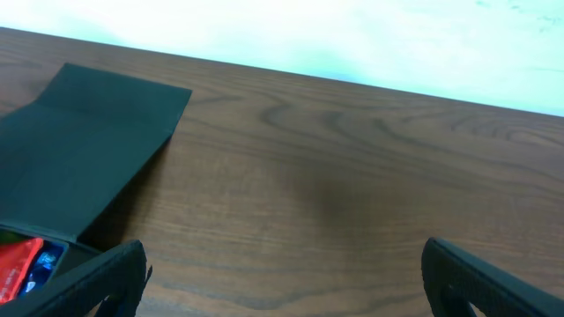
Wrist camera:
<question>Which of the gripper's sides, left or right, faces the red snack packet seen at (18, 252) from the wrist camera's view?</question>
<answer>left</answer>
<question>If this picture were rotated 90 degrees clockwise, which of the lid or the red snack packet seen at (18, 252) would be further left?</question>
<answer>the red snack packet</answer>
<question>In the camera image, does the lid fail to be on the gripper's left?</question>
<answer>no</answer>
